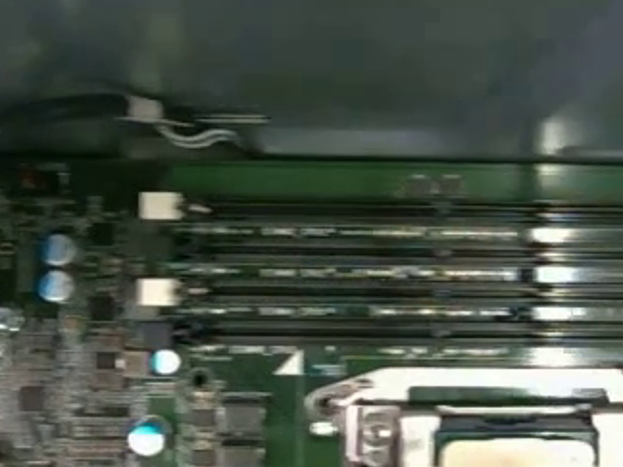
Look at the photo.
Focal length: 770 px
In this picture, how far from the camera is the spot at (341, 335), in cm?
That's 19.7 centimeters.
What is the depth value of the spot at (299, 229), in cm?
It's 19.7 centimeters away.
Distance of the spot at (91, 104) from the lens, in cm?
Roughly 14.0 centimeters.
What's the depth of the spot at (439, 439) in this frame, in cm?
The spot at (439, 439) sits about 19.2 centimeters away.
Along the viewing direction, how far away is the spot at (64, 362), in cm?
Approximately 19.3 centimeters.
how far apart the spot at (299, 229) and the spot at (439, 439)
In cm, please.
Around 6.4 centimeters, point to point.
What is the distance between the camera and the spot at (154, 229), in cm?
About 18.1 centimeters from the camera.
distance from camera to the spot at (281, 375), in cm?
Estimated at 19.6 centimeters.
